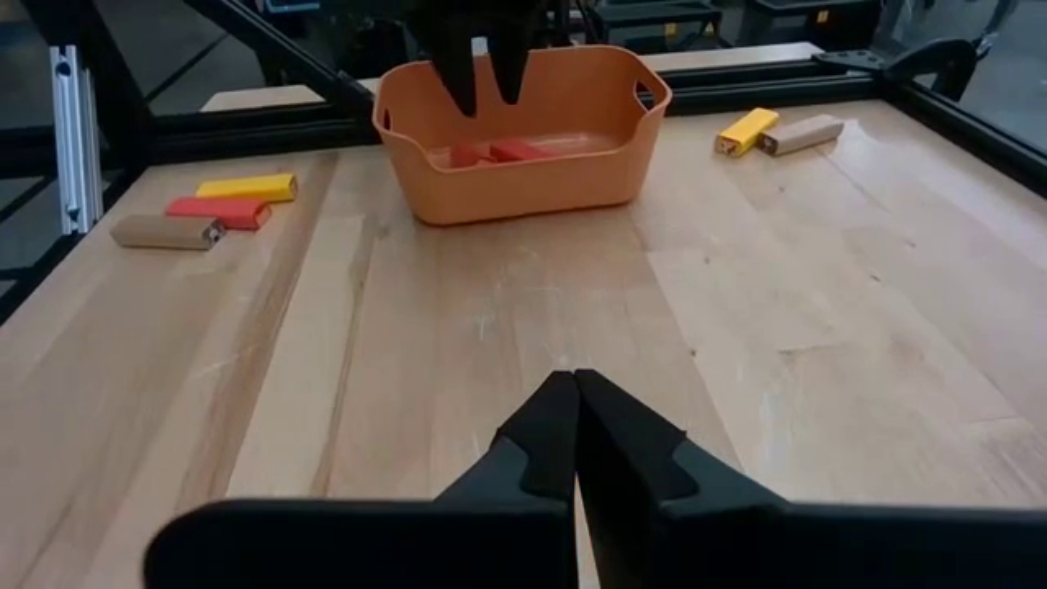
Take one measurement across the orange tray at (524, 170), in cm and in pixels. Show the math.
Actual size ≈ 18.3 cm
Edge pixels: (389, 149), (663, 116)
Apparent size = sqrt((663 - 389)^2 + (149 - 116)^2) = 276 px
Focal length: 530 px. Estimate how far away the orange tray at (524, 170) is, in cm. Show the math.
Depth = focal length * actual size / apparent size = 530 * 18.3 / 276 = 35.1 cm
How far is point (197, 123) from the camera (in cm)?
51.1
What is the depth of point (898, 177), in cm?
41.0
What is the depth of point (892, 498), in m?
0.22
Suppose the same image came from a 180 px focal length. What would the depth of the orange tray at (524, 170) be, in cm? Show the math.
Depth = focal length * actual size / apparent size = 180 * 18.3 / 276 = 11.9 cm
